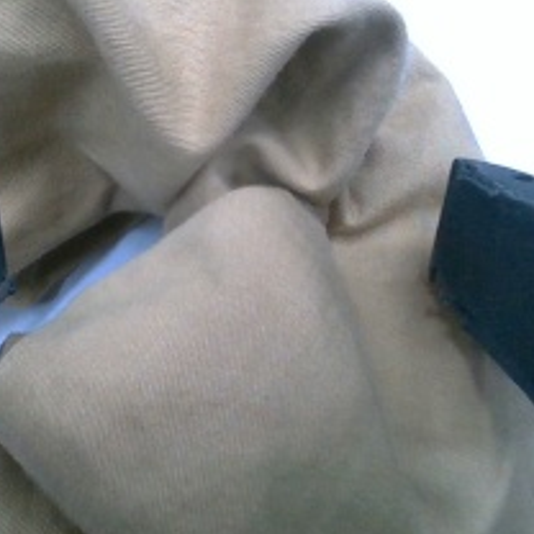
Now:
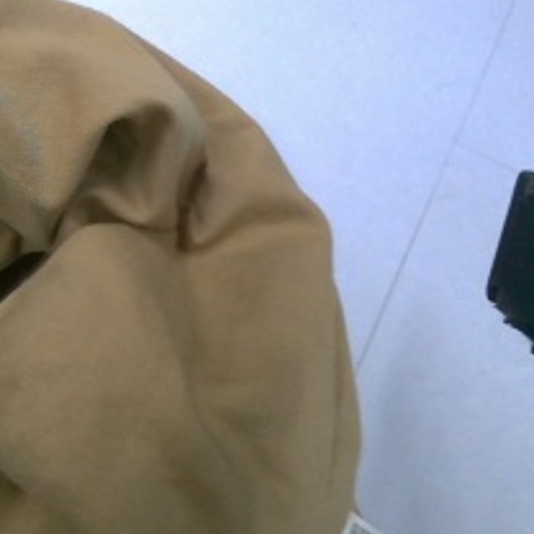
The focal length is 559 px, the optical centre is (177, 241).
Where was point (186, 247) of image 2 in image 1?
[333, 231]
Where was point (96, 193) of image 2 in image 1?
[255, 140]
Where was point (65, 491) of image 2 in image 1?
out of view
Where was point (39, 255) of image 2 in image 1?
[135, 217]
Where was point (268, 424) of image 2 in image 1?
[489, 517]
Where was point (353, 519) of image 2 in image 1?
out of view
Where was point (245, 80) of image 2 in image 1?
hidden
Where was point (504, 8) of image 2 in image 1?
out of view
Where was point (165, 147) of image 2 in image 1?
[372, 83]
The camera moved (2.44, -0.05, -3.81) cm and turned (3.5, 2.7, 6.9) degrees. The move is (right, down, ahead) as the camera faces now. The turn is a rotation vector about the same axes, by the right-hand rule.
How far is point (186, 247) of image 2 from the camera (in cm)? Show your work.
Match in image 1: (333, 231)
Lens distortion: small
With the camera's turn undone = (333, 231) rotated by (-3.5, -2.7, -6.9) degrees = (305, 248)
Shift in x = 305 − 186 = 119 px
Pixels from centre = 305 − 177 = 128 px
Depth = (focal length × move right − pixels from centre × move ahead) / shift = (559 × 2.44 − 128 × (-3.81)) / 119 = (1363.96 − (-487.68)) / 119 = 1851.64 / 119 = 15.6 cm
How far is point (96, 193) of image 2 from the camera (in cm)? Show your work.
Match in image 1: (255, 140)
Lens distortion: small
With the camera's turn undone = (255, 140) rotated by (-3.5, -2.7, -6.9) degrees = (217, 168)
Shift in x = 217 − 96 = 121 px
Pixels from centre = 217 − 177 = 40 px
Depth = (focal length × move right − pixels from centre × move ahead) / shift = (559 × 2.44 − 40 × (-3.81)) / 121 = (1363.96 − (-152.4)) / 121 = 1516.36 / 121 = 12.5 cm
